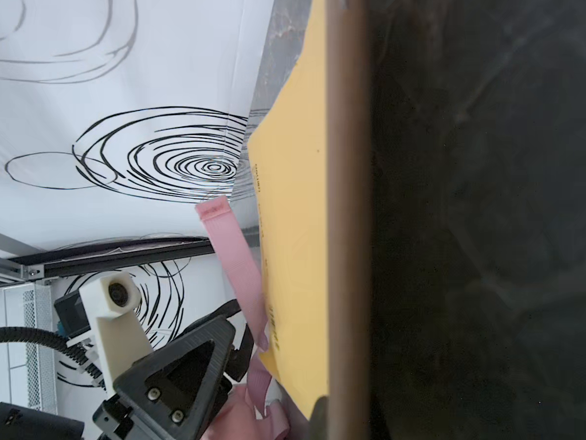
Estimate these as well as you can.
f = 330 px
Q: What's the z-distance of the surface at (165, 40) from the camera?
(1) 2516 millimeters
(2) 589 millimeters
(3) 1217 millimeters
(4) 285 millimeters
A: 4
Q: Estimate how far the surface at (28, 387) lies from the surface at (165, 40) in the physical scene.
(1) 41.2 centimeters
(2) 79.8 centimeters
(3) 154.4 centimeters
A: 2
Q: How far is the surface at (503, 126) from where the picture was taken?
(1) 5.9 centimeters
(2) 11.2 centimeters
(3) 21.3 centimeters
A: 1
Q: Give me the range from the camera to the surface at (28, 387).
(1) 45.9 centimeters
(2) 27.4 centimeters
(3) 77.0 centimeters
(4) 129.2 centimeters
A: 3
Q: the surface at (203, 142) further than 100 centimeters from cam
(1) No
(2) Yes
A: 1
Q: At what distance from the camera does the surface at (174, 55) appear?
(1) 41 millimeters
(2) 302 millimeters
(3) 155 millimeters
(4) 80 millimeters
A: 2
